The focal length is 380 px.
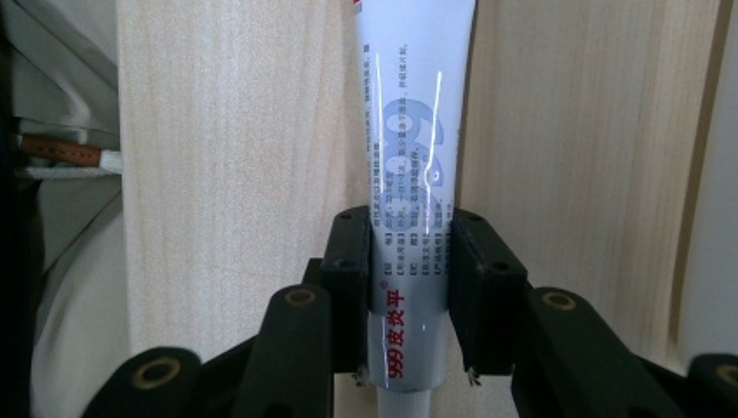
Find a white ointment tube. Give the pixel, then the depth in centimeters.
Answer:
(415,148), 8.4 centimeters

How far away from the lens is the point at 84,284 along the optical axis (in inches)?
7.69

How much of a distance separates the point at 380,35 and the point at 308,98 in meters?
0.03

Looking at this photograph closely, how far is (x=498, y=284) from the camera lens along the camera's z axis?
2.80 inches

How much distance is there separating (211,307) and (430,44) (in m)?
0.10

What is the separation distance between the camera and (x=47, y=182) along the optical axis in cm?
18.7

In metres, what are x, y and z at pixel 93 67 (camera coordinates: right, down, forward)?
(-0.142, -0.074, 0.194)

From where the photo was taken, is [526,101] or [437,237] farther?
[526,101]

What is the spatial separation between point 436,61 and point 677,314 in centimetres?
10.8

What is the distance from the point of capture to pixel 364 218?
9.0 centimetres

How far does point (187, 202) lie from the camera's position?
111mm

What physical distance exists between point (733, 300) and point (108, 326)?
0.845ft

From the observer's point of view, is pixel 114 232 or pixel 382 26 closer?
pixel 382 26

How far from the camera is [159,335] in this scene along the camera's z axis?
11.5 cm

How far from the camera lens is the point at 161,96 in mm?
107

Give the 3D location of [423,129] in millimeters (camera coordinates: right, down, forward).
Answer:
(12, -18, 83)

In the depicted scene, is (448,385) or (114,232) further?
(114,232)

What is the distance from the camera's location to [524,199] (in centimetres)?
11.1
